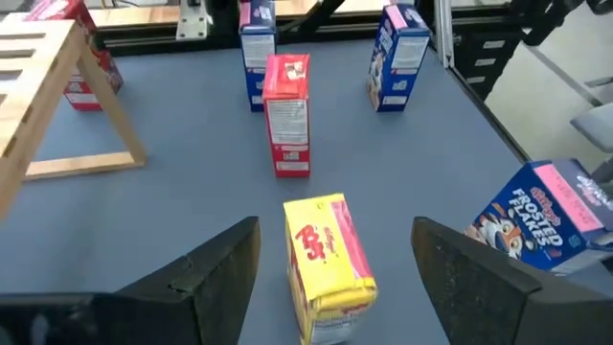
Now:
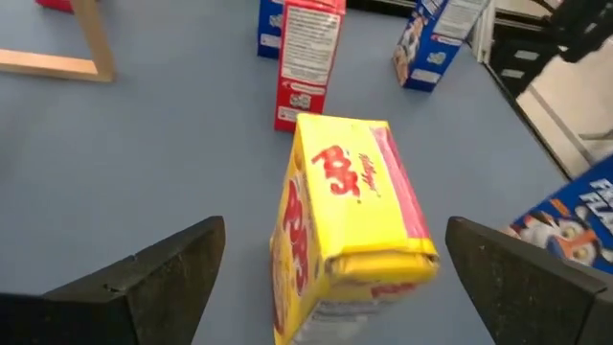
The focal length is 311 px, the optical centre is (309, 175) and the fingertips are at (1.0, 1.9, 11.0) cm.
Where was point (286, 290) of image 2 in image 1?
[301, 310]
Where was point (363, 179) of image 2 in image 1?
[326, 246]
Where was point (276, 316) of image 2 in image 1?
[299, 326]
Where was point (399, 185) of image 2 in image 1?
[349, 244]
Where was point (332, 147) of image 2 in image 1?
[306, 226]
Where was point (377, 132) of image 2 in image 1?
[336, 206]
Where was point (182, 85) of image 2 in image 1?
[198, 154]
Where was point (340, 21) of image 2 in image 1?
[306, 102]
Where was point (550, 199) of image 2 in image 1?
[492, 204]
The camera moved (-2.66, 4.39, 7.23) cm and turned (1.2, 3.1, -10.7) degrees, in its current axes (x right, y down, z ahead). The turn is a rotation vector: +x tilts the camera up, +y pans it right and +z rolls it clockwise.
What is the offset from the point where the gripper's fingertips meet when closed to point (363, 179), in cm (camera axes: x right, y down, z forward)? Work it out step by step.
Match in image 1: (326, 246)
Lens distortion: small
Corrected for the turn = (326, 246) rotated by (-1.2, -3.1, 10.7) degrees = (295, 253)
Parallax in y = 253 − 179 = 74 px
Pixels from centre = 253 − 175 = 78 px
Depth = (focal length × move down − pixels from centre × move ahead) / parallax = (311 × 4.39 − 78 × 7.23) / 74 = (1365.29 − 563.94) / 74 = 801.35 / 74 = 10.8 cm
Right of the camera = (x − centre x) × depth / focal length = (363 − 309) × 10.8 / 311 = 1.9 cm
Down from the camera = (y − centre y) × depth / focal length = (179 − 175) × 10.8 / 311 = 0.1 cm
From the fingertips = (right, down, depth) − fingertips = (1.9, 0.1, 10.8) − (1.0, 1.9, 11.0) = (0.9, -1.8, -0.2) cm
Is that point where the fingertips would close? maybe
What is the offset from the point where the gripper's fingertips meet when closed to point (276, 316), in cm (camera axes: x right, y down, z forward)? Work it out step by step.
Match in image 1: (299, 326)
Lens distortion: small
Corrected for the turn = (299, 326) rotated by (-1.2, -3.1, 10.7) degrees = (253, 329)
Parallax in x = 253 − 276 = -23 px
Pixels from centre = 253 − 309 = -56 px
Depth = (focal length × move right − pixels from centre × move ahead) / parallax = (311 × (-2.66) − (-56) × 7.23) / (-23) = (-827.26 − (-404.88)) / (-23) = -422.38 / (-23) = 18.4 cm
Right of the camera = (x − centre x) × depth / focal length = (276 − 309) × 18.4 / 311 = -2.0 cm
Down from the camera = (y − centre y) × depth / focal length = (316 − 175) × 18.4 / 311 = 8.3 cm
From the fingertips = (right, down, depth) − fingertips = (-2.0, 8.3, 18.4) − (1.0, 1.9, 11.0) = (-3.0, 6.4, 7.4) cm
Is that point where the fingertips would close? no
